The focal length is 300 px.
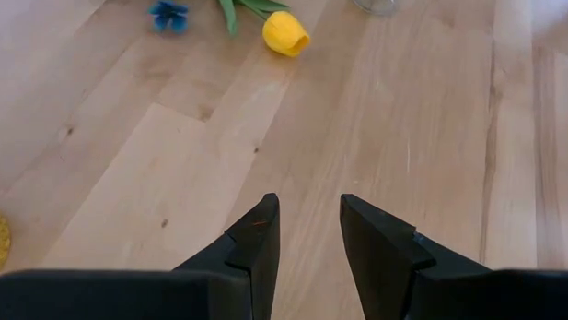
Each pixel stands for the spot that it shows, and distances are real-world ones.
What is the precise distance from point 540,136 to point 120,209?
0.379 m

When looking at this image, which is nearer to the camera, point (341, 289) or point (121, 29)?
point (341, 289)

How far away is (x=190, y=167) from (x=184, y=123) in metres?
0.039

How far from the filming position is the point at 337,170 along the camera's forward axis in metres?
0.242

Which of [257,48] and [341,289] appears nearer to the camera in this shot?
[341,289]

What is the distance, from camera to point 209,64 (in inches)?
10.43

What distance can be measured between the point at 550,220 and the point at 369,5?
0.270 m

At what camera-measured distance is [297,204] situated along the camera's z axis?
0.226 metres

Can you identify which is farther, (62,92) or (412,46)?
(412,46)

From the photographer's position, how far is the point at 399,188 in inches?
9.61

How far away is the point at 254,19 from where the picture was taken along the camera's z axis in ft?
0.965

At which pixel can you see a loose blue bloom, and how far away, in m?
(169,13), 0.273 m

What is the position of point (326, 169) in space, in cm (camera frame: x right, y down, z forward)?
(3.4, 0.7, 24.1)

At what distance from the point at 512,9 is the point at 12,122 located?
0.528 metres

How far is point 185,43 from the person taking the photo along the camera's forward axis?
0.886 ft

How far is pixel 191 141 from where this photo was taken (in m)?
0.233

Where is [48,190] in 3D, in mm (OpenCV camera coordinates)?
(-163, 21, 202)

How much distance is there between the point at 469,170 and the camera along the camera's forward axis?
262 millimetres
